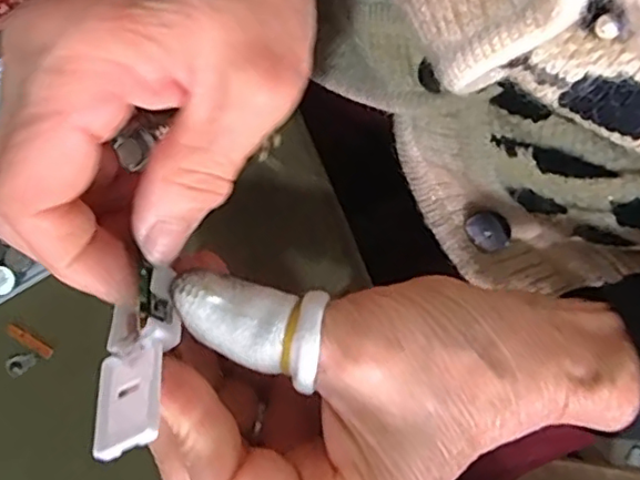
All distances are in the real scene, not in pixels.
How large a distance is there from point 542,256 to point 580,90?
0.405ft

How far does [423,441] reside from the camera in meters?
0.17

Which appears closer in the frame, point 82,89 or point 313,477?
point 82,89

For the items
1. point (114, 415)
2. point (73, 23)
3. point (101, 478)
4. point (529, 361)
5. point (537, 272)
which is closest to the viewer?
point (73, 23)

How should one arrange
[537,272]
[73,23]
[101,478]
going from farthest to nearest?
[537,272]
[101,478]
[73,23]

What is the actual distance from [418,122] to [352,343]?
14.8 centimetres

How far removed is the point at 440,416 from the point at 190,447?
0.07 metres

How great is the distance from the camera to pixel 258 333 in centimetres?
17.8

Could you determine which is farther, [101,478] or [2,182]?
[101,478]

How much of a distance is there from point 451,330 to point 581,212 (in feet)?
0.44

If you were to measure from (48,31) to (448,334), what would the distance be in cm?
12.5

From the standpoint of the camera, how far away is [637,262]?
0.991 ft

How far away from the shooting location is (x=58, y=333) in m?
0.26

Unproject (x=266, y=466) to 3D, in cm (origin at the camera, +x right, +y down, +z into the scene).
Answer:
(-1.4, 5.9, 17.0)

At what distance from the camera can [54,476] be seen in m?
0.25

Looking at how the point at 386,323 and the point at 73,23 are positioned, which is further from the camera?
the point at 386,323

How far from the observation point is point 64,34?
13.5 cm

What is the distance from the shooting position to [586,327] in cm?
21.1

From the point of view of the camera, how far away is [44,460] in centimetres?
25.2

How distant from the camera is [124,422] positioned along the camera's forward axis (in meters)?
0.16

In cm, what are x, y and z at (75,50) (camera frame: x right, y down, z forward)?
(-5.3, -4.1, 13.6)

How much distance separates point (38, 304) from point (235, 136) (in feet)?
0.46

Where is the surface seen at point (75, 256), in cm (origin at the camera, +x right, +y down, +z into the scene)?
(-6.1, 0.4, 15.9)
